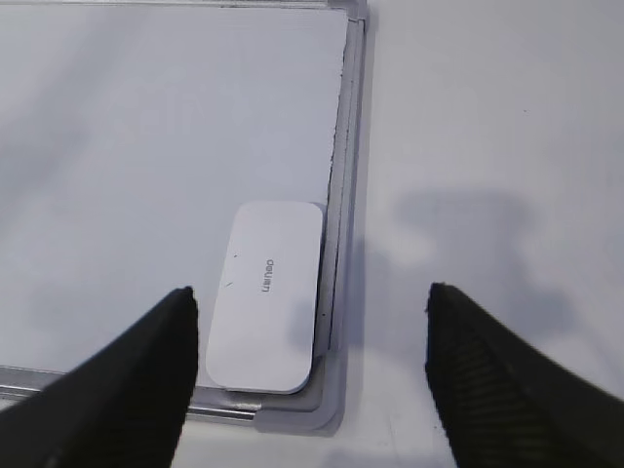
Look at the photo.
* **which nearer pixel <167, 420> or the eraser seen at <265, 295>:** pixel <167, 420>
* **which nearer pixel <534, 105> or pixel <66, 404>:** pixel <66, 404>
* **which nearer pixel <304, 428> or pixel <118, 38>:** pixel <304, 428>
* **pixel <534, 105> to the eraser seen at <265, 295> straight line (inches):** 12.0
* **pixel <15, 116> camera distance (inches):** 17.6
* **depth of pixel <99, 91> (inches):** 18.2
